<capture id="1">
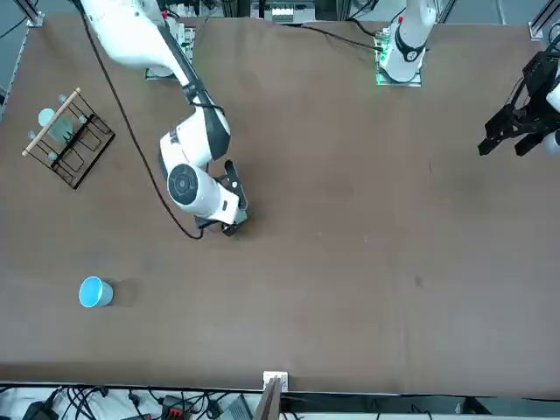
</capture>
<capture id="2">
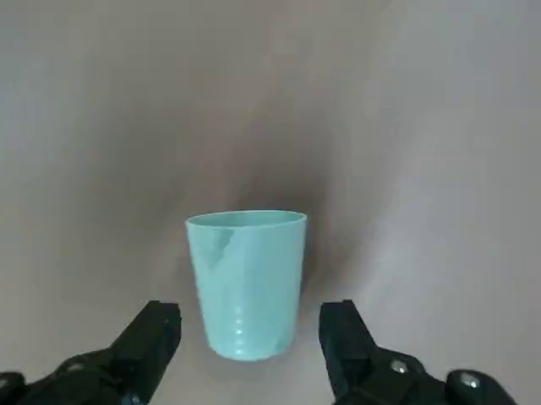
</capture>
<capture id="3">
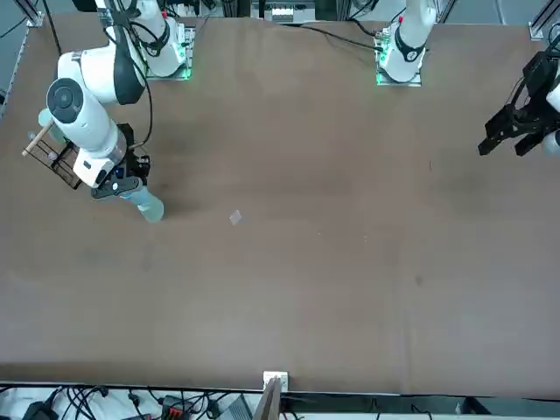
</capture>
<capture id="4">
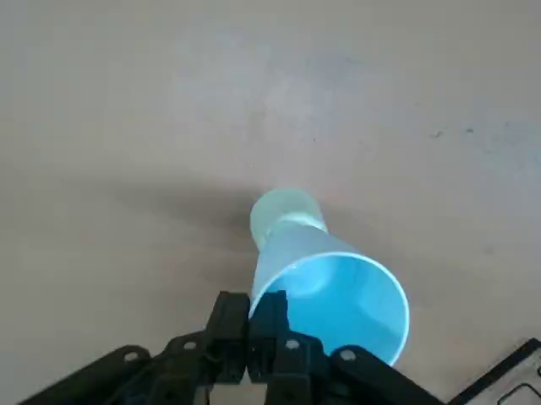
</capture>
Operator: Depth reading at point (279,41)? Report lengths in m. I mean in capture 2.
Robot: around 0.243m
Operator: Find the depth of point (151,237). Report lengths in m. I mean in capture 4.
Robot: around 0.332m
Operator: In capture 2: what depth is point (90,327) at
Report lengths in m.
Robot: around 0.256m
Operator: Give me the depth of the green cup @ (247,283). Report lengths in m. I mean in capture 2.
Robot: around 0.180m
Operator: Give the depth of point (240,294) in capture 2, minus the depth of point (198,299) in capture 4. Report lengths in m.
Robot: -0.165m
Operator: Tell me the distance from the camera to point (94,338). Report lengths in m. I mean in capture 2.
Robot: around 0.255m
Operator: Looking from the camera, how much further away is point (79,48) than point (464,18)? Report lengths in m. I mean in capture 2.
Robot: around 0.038m
